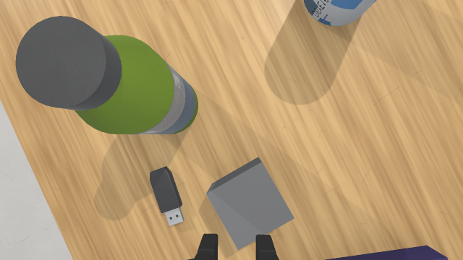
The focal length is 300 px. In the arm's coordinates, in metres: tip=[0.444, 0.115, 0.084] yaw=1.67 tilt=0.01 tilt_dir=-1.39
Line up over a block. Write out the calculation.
Block: pixel (249, 203)
Where the gripper would land: (238, 210)
Offset right in the image: about 0.008 m
Offset up in the image: about 0.005 m
Image right, in the arm's axes = (cos(yaw), sin(yaw)) = (cos(1.67), sin(1.67)) = (-0.099, 0.995)
Image up, in the arm's axes = (-sin(yaw), cos(yaw)) = (-0.995, -0.099)
Move = offset right * image right + offset up * image up = 0.008 * (-0.099, 0.995) + 0.005 * (-0.995, -0.099) = (-0.006, 0.007) m
Target = tip + move = (0.444, 0.115) + (-0.006, 0.007) = (0.438, 0.122) m
Length of the move = sqrt((-0.006)^2 + 0.007^2) = 0.009 m
Lined up already (within 0.02 m)? 0.009 < 0.02, so yes
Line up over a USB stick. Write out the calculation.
USB stick: pixel (166, 195)
Where the gripper would land: (238, 210)
Offset right in the image: about -0.057 m
Offset up in the image: about 0.003 m
Image right, in the arm's axes = (cos(yaw), sin(yaw)) = (cos(1.67), sin(1.67)) = (-0.099, 0.995)
Image up, in the arm's axes = (-sin(yaw), cos(yaw)) = (-0.995, -0.099)
Move = offset right * image right + offset up * image up = -0.057 * (-0.099, 0.995) + 0.003 * (-0.995, -0.099) = (0.003, -0.057) m
Target = tip + move = (0.444, 0.115) + (0.003, -0.057) = (0.447, 0.058) m
Length of the move = sqrt(0.003^2 + (-0.057)^2) = 0.057 m
Lined up already (within 0.02 m)? 0.057 >= 0.02, so no
